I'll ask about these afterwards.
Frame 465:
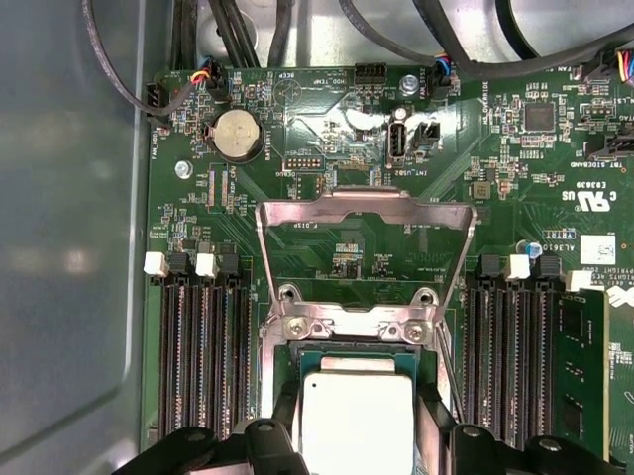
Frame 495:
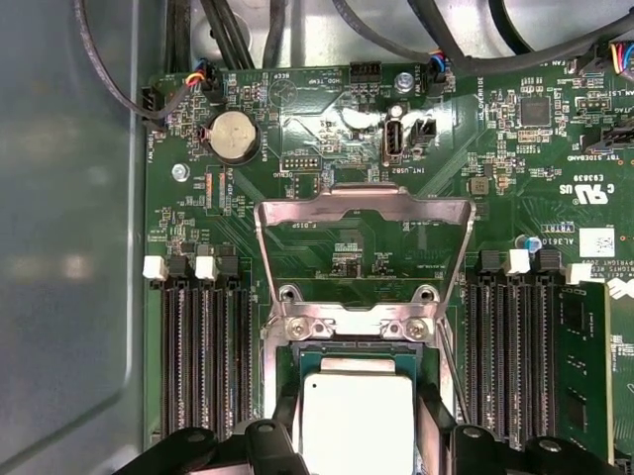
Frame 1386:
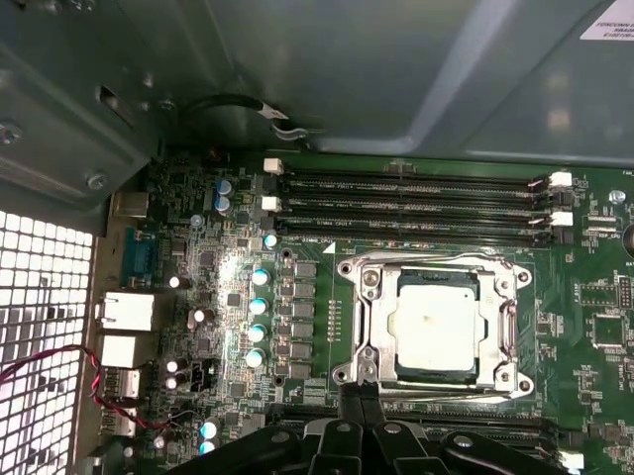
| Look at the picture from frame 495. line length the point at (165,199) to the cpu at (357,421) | 0.12 meters |
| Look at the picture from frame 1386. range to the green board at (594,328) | 0.20 meters |
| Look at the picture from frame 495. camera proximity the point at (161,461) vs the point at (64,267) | The point at (161,461) |
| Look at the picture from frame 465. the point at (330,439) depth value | 0.15 meters |
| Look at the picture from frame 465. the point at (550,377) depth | 0.15 meters |
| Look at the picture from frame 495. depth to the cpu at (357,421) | 0.15 meters |
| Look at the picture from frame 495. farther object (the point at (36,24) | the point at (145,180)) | The point at (145,180) |
